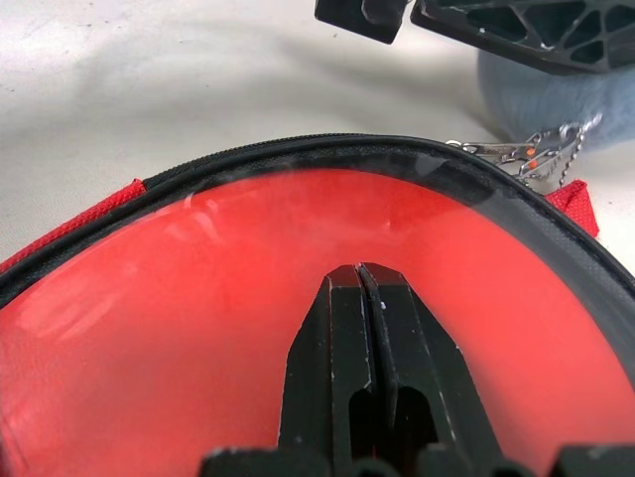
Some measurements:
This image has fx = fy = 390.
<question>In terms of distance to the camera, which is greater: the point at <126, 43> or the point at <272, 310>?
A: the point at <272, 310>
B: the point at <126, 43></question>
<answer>B</answer>
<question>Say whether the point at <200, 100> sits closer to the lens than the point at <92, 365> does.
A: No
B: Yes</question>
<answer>A</answer>
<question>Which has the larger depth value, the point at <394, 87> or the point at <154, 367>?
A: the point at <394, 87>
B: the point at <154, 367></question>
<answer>A</answer>
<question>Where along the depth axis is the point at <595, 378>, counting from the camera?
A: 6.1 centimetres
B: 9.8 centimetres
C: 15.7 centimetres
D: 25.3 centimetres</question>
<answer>B</answer>
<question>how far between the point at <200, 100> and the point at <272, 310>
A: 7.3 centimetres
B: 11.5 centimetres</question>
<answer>B</answer>
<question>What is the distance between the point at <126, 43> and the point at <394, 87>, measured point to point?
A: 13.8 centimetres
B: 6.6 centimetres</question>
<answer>A</answer>
